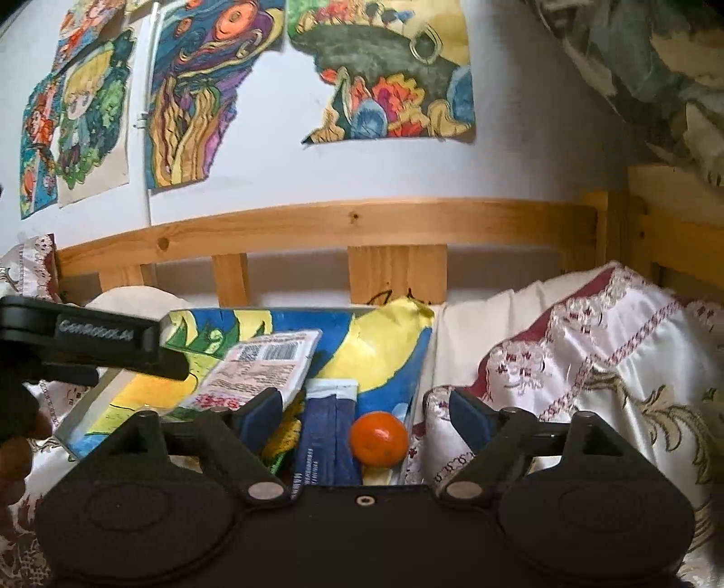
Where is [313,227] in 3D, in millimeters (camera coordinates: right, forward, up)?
(-62, 392, 101)

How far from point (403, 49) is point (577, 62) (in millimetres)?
238

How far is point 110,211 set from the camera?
481mm

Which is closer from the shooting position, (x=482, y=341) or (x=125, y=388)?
(x=482, y=341)

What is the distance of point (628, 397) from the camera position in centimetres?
14.3

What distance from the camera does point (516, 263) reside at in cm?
39.1

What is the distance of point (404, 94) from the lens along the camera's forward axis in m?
0.39

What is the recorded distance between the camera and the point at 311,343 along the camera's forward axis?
282 millimetres

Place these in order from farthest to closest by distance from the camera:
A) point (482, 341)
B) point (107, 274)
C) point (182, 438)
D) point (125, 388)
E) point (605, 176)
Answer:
point (107, 274) > point (605, 176) > point (125, 388) > point (482, 341) > point (182, 438)

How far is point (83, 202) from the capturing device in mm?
479

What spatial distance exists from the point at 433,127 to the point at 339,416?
0.38 m

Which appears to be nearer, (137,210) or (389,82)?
(389,82)

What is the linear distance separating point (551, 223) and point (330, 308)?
0.28 meters

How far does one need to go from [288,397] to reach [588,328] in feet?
0.76

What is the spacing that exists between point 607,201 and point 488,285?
0.19m

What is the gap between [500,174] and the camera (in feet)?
1.33

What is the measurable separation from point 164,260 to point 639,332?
553 mm

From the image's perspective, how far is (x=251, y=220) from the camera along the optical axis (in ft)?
1.30

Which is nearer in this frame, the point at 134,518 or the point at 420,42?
the point at 134,518

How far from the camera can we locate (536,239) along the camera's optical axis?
367 millimetres

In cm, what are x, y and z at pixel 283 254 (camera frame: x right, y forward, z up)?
(-10.6, 42.3, 7.4)

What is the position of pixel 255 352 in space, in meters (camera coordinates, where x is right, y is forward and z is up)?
(-0.099, 0.293, -0.036)

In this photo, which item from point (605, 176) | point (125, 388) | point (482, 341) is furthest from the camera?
point (605, 176)
